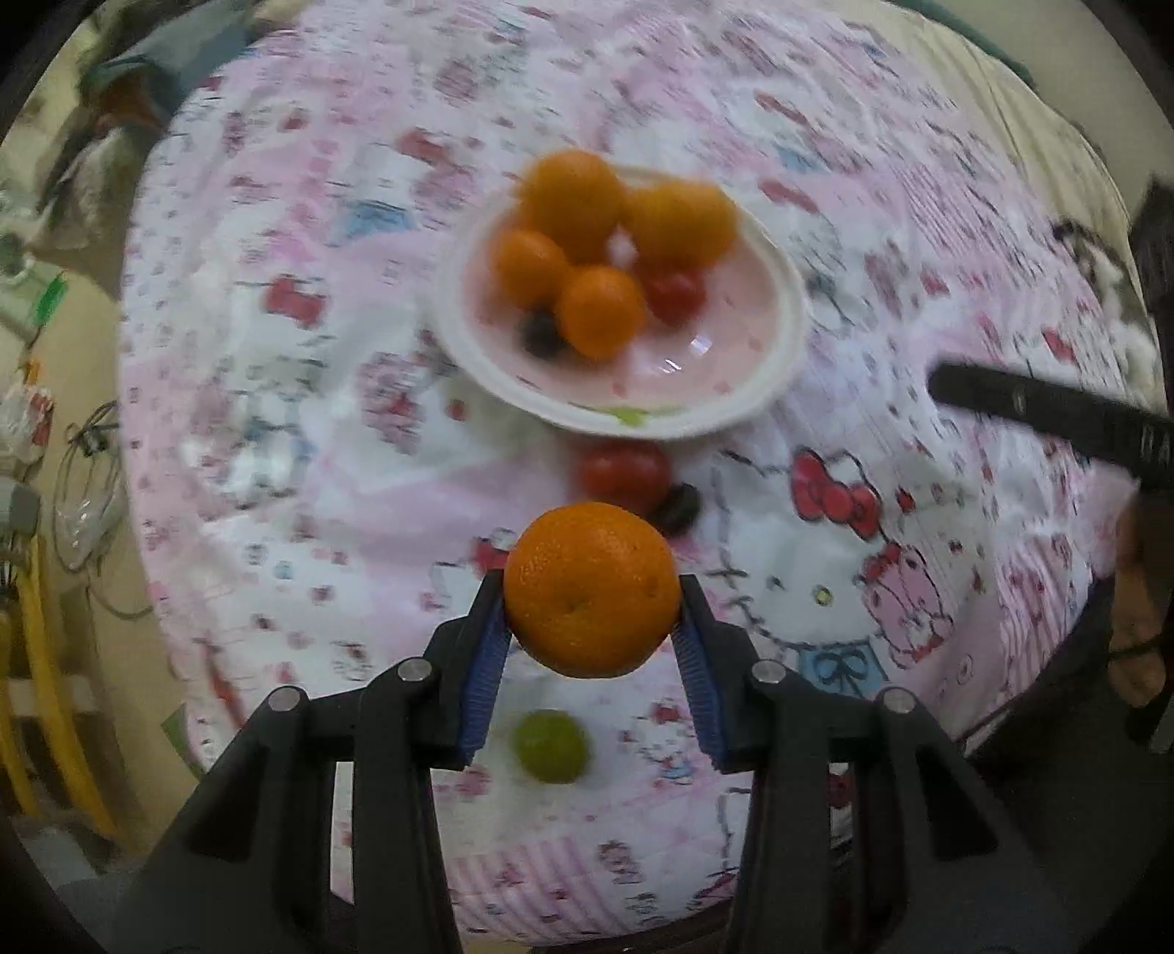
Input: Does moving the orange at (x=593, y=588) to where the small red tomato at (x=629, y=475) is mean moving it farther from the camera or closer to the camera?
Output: farther
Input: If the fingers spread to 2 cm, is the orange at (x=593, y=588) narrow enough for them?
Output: no
